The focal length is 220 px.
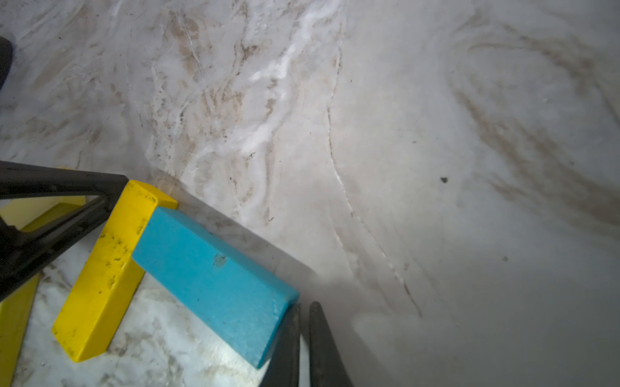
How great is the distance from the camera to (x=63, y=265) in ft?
0.498

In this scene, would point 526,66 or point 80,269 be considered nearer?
point 526,66

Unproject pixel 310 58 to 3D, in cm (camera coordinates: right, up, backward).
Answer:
(0.3, 7.5, -12.9)

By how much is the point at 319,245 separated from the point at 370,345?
0.043 m

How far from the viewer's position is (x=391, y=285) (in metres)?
0.092

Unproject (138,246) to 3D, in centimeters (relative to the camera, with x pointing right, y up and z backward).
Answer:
(-9.0, -2.7, -11.6)

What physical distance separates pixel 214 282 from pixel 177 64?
15.3cm

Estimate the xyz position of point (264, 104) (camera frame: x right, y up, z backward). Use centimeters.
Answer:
(-2.5, 5.0, -13.2)

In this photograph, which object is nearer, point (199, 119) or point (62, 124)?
point (199, 119)

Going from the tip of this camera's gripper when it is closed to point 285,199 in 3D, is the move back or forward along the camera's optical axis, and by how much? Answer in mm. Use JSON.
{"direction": "forward", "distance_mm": 19}

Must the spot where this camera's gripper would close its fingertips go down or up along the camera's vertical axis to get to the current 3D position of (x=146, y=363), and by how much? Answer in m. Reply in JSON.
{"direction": "down", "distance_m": 0.035}

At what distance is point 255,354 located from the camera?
87 millimetres

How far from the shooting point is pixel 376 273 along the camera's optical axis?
94 mm

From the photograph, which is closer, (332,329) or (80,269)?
(332,329)

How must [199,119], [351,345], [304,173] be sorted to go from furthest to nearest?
[199,119], [304,173], [351,345]

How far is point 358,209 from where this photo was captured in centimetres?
10.2

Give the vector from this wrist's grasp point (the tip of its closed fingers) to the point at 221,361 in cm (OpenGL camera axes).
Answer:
(-4.1, -2.6, -1.0)

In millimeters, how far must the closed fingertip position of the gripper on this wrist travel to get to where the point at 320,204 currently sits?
47

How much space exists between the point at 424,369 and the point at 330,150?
95mm

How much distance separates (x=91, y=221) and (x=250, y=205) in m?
0.097

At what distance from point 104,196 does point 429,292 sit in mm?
179

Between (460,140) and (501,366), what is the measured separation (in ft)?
0.267

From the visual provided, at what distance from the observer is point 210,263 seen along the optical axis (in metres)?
0.101

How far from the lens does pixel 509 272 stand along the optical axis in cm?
8.2

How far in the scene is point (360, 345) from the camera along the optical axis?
0.296 ft

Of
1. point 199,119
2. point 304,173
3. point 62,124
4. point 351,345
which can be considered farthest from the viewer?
point 62,124

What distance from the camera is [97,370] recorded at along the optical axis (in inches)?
4.91
